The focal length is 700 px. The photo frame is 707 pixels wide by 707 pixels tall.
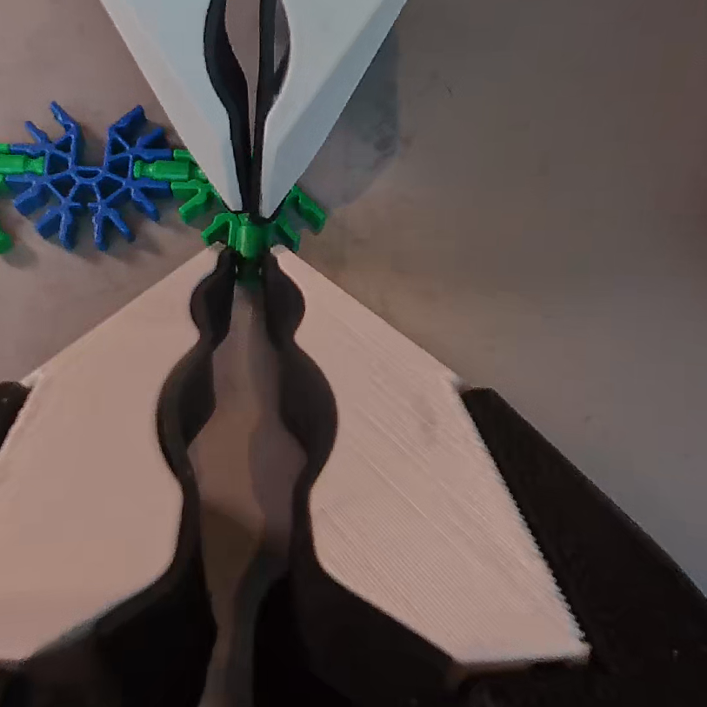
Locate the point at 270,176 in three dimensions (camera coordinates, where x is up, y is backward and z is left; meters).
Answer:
(0.036, -0.138, 0.018)

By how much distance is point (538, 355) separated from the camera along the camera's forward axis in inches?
6.37

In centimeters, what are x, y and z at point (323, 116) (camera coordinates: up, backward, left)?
(4.5, -13.2, 0.7)

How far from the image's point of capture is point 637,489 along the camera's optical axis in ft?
0.517

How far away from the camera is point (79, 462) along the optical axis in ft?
0.266

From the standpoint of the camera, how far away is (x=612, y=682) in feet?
0.222

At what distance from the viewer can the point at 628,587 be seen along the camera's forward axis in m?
0.076

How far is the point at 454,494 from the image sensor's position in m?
0.084

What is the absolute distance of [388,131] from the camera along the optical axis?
17.0cm

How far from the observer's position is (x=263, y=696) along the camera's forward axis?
5.43 inches

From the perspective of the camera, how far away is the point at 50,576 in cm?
6.8

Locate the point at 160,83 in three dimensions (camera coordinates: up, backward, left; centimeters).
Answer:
(5.0, -12.3, 3.6)
